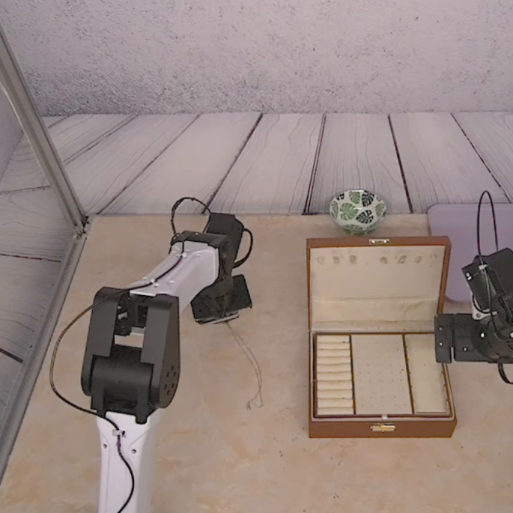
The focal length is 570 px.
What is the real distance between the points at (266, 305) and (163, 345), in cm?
48.8
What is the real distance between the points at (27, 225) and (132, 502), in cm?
66.4
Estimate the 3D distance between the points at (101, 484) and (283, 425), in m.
0.351
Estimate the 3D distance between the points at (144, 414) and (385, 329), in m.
0.479
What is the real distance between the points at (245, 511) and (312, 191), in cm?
65.3
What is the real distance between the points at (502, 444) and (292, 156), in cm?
66.0
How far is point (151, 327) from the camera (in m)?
0.612
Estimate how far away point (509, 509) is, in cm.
84.2
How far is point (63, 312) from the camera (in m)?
1.084
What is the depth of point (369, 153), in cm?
114.4
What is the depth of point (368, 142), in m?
1.128
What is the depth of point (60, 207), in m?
1.210
